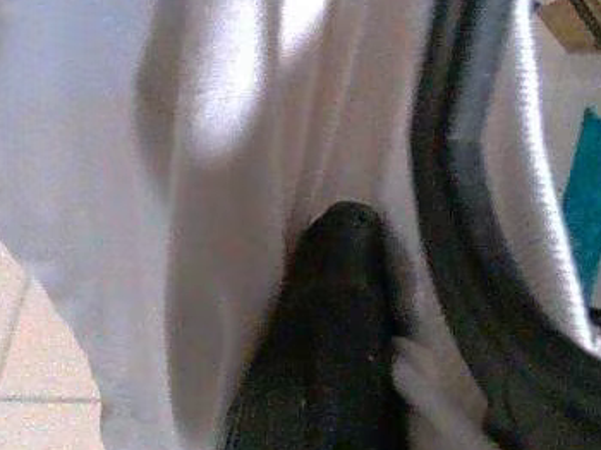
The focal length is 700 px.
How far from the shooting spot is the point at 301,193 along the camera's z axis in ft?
0.280

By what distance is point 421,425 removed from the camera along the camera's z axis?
0.205 ft

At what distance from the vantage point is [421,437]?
0.204ft

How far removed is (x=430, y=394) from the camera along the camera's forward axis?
62 mm

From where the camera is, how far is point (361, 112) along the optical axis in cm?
8.2

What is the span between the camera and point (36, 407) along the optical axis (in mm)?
789

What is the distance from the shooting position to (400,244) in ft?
0.243
